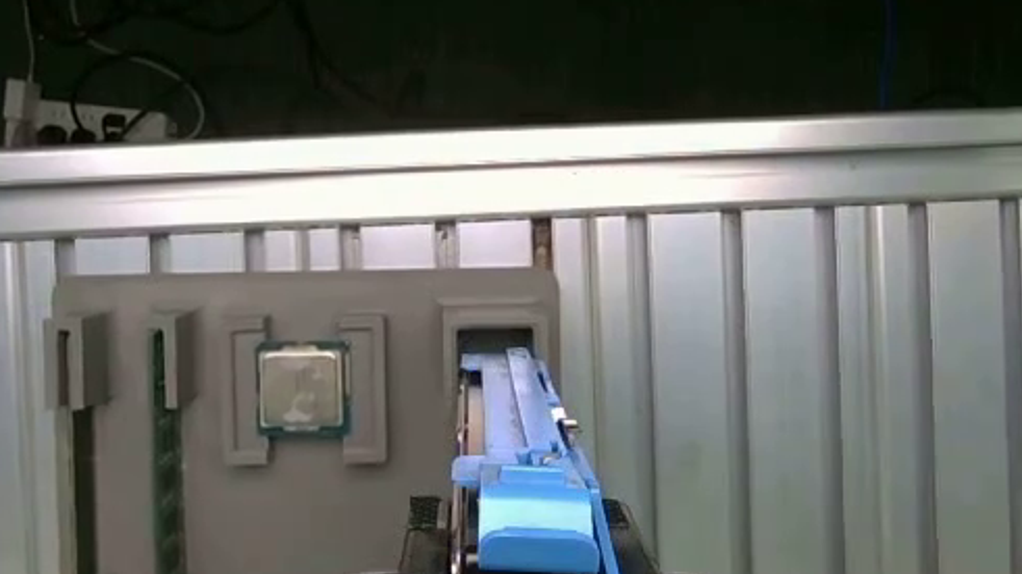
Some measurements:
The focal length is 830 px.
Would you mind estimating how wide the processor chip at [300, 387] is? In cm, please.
~3.6 centimeters
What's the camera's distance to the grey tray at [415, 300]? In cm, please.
~33.7 centimeters
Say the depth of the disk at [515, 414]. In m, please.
~0.196 meters
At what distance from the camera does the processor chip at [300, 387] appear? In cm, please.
~32.5 centimeters
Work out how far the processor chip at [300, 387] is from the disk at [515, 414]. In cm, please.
~15.2 centimeters
